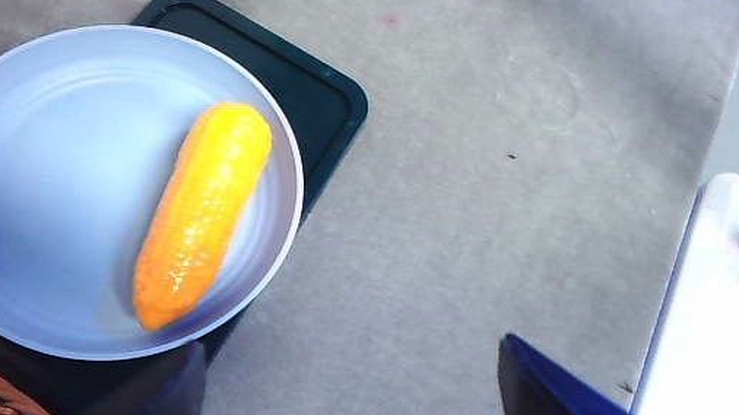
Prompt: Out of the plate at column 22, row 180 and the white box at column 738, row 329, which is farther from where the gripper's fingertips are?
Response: The white box

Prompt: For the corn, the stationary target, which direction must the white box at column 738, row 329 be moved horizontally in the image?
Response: Left

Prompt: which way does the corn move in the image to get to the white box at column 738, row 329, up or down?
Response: Down

